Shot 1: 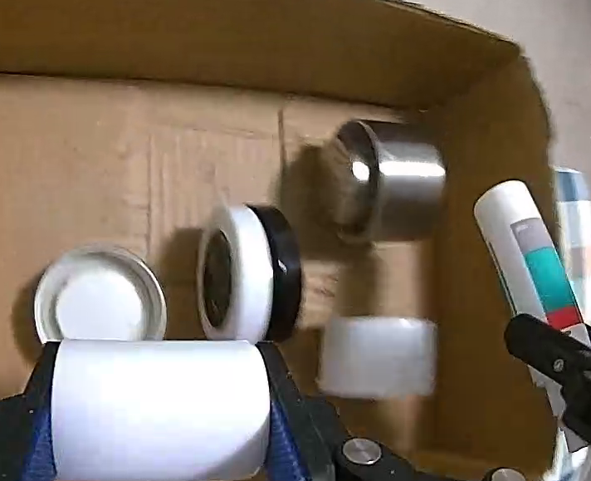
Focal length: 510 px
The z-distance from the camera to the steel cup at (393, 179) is 26 cm.
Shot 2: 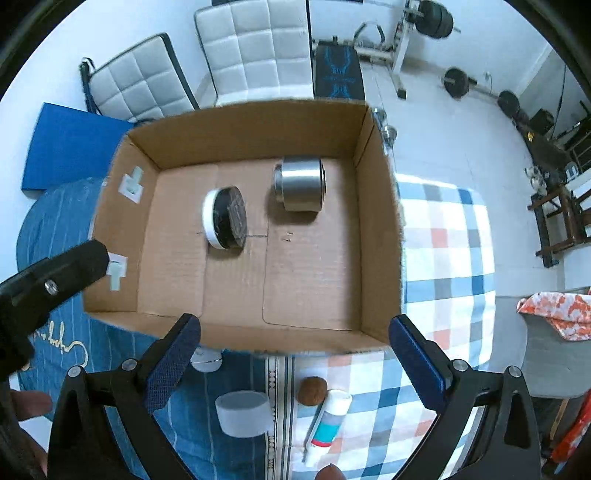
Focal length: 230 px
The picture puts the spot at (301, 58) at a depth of 63 cm.
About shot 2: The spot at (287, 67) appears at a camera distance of 67 cm.
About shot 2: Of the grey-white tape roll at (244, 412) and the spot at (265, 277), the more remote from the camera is the spot at (265, 277).
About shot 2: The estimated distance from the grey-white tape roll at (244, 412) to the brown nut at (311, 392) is 9 cm.
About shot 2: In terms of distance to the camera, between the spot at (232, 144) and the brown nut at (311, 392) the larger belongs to the spot at (232, 144).
